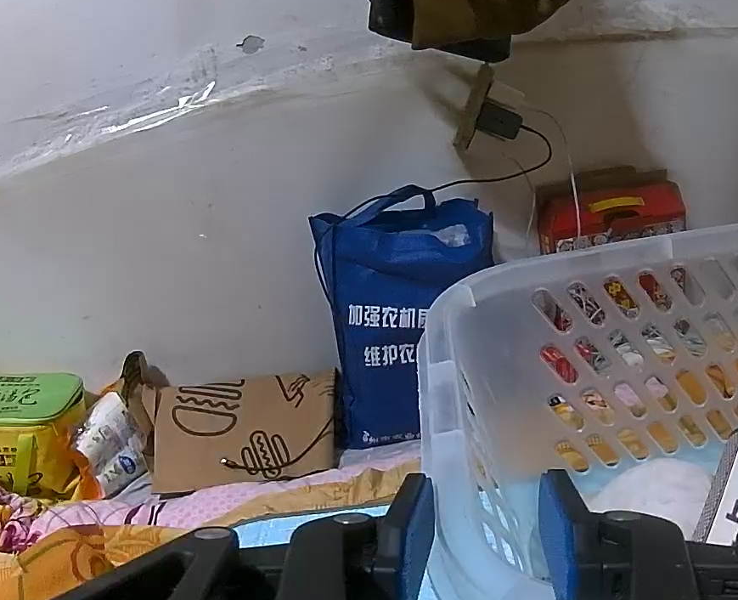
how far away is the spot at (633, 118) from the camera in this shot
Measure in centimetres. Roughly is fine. around 96 centimetres
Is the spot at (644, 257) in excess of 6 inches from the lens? yep
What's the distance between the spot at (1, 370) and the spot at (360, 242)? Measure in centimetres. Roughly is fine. around 66 centimetres
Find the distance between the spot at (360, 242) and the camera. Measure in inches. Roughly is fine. around 35 inches
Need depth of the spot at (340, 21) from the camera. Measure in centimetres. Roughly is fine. around 87 centimetres
